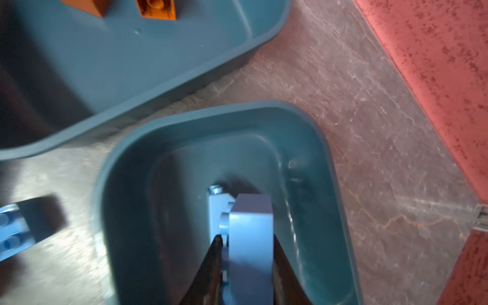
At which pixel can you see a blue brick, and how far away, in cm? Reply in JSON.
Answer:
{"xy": [251, 232], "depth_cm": 7.2}

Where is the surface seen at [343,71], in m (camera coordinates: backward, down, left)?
(-0.232, -0.098, -0.139)

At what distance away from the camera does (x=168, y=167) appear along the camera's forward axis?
160 mm

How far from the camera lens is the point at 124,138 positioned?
9.9 centimetres

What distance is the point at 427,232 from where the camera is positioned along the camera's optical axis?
255 millimetres

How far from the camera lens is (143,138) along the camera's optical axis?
106 millimetres

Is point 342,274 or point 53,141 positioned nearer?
point 53,141

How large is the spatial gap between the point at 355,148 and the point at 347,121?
3.6 centimetres

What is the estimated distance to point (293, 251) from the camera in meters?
0.19

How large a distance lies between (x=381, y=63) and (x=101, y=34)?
13.74 inches

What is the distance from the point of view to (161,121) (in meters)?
0.10

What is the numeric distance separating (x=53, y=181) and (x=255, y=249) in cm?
17.7

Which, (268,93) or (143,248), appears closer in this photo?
(143,248)

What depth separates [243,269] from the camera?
0.07 meters

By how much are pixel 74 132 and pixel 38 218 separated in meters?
0.10

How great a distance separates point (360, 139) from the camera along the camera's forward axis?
232mm

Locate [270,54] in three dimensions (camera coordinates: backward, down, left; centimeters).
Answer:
(-20.3, -10.4, -3.4)

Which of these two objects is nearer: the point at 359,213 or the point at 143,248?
the point at 143,248
